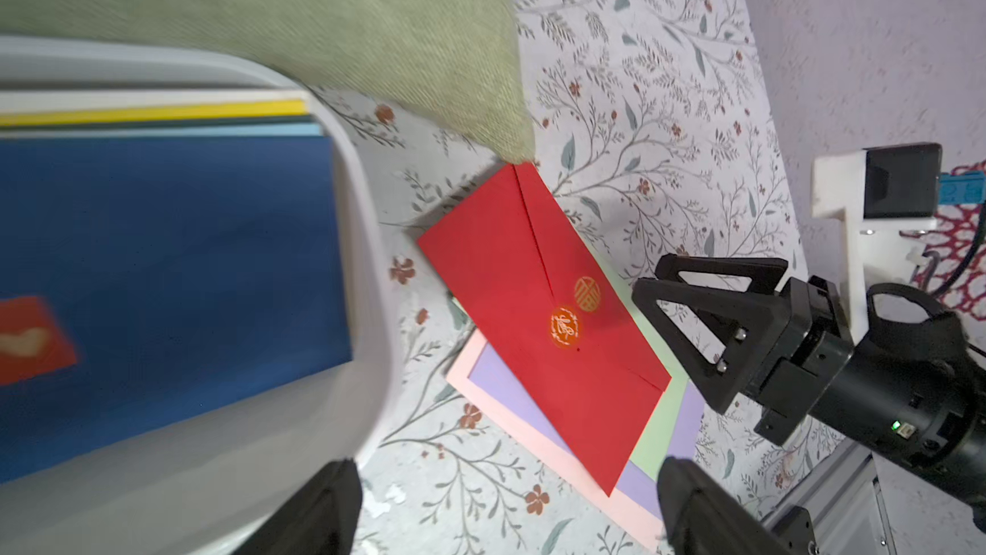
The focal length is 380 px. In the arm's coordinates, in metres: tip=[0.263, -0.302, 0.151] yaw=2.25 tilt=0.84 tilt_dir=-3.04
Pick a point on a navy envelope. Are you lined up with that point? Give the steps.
Navy envelope: at (178, 250)
Going straight down, the gripper lands at: (387, 409)
Gap right in the image ≈ -0.088 m
Gap up in the image ≈ 0.062 m
Image right, in the arm's axes = (cos(yaw), sin(yaw)) = (cos(2.25), sin(2.25)) = (-0.628, 0.778)
Image up, in the arm's axes = (-sin(yaw), cos(yaw)) = (-0.778, -0.628)
Move = gap right × image right + gap up × image up = -0.088 × (-0.628, 0.778) + 0.062 × (-0.778, -0.628) = (0.007, -0.107) m
Goal = tip + move = (0.263, -0.302) + (0.007, -0.107) = (0.270, -0.409) m
Distance to move = √(0.007² + (-0.107)²) = 0.107 m
Lined up (within 0.02 m)? 0.107 ≥ 0.02, so no
